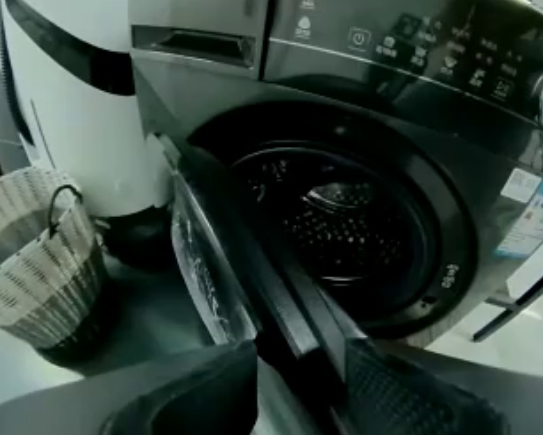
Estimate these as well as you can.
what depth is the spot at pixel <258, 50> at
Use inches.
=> 9.3
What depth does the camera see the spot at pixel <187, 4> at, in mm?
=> 235
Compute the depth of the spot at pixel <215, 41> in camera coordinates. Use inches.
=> 9.8
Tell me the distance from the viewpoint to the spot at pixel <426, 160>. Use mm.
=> 244
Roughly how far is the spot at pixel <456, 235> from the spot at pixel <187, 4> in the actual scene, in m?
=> 0.411
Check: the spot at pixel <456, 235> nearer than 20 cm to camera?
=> no
